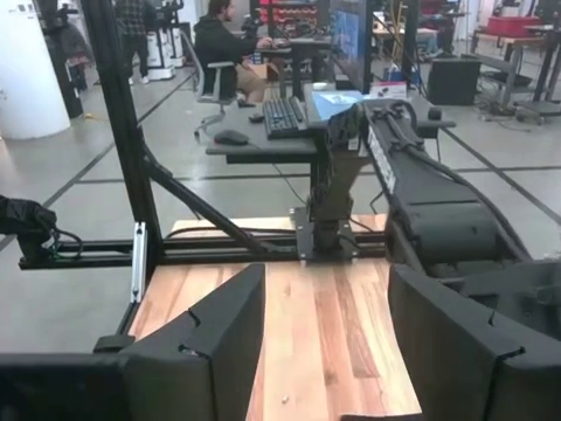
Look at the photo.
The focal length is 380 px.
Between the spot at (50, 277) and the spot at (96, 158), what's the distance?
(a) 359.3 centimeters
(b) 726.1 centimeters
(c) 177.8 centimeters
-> c
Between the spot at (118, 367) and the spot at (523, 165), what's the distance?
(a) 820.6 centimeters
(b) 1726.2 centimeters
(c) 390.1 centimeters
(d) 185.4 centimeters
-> c
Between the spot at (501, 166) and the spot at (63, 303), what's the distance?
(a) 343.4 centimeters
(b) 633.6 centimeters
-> a
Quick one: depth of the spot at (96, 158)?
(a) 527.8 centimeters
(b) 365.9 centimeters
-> b
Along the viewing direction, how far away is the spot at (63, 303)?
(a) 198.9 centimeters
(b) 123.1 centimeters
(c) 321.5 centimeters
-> a
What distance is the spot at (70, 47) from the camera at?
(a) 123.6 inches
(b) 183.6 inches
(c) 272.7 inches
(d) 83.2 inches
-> b
